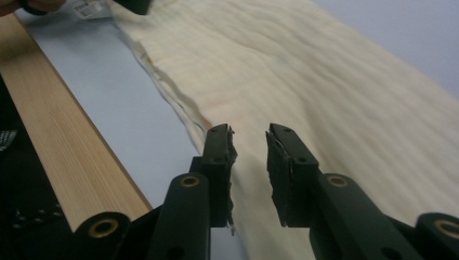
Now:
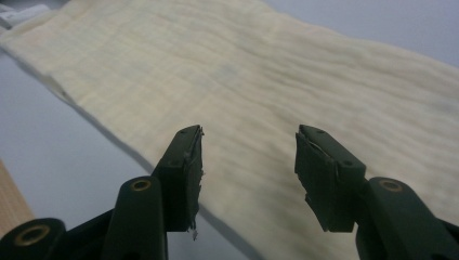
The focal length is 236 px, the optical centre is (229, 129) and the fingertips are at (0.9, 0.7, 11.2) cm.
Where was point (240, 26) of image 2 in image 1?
[301, 15]
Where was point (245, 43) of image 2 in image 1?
[301, 32]
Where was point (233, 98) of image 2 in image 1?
[278, 84]
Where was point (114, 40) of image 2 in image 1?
[191, 26]
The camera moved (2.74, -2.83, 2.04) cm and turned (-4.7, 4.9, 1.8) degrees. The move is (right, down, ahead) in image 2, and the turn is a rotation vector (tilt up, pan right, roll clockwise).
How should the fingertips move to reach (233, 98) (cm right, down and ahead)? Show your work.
Same point in image 1: (278, 84)
Lens distortion: small
With the camera's turn undone = (278, 84) rotated by (4.7, -4.9, -1.8) degrees = (256, 63)
Parallax in y = 63 - 98 = -35 px
Pixels from centre = 63 - 129 = -66 px
Depth = (focal length · move down - pixels from centre · move ahead) / parallax = (236 · (-2.83) - (-66) · 2.04) / (-35) = (-667.88 - (-134.64)) / (-35) = -533.24 / (-35) = 15.2 cm
Right of the camera = (x - centre x) · depth / focal length = (233 - 229) · 15.2 / 236 = 0.3 cm
Down from the camera = (y - centre y) · depth / focal length = (98 - 129) · 15.2 / 236 = -2.0 cm
Offset = (right, down, depth) - fingertips = (0.3, -2.0, 15.2) - (0.9, 0.7, 11.2) = (-0.6, -2.7, 4.0) cm
Between the fingers? no
